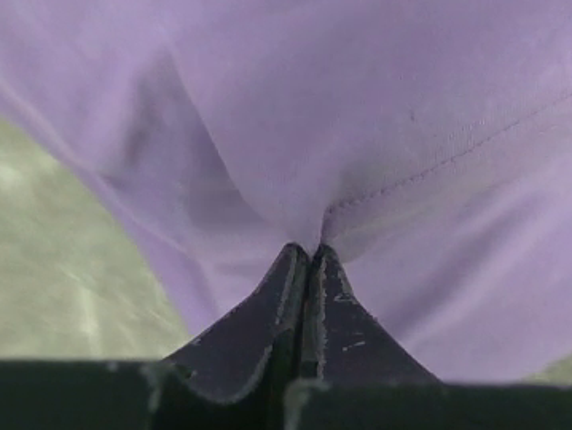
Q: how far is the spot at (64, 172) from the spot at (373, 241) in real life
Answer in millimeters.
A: Approximately 99 millimeters.
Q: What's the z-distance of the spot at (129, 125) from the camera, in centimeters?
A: 18.5 centimeters, roughly.
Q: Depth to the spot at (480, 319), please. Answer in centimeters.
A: Roughly 21.0 centimeters.
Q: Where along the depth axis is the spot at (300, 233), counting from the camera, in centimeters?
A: Close to 19.6 centimeters.
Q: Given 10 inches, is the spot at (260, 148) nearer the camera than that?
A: Yes.
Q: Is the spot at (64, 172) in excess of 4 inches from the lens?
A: Yes.
